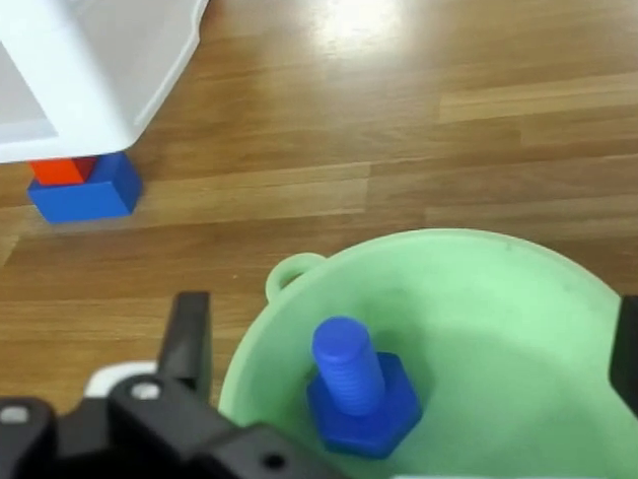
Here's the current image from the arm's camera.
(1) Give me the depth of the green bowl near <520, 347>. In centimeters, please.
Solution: Approximately 32.8 centimeters
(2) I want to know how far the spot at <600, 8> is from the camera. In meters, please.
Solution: Approximately 0.477 meters
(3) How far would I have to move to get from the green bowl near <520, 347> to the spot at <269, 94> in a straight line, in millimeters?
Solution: Approximately 261 millimeters
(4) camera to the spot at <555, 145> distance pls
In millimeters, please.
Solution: Approximately 410 millimeters
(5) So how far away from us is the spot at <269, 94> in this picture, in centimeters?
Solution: Approximately 50.7 centimeters
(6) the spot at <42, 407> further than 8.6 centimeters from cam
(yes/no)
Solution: Yes
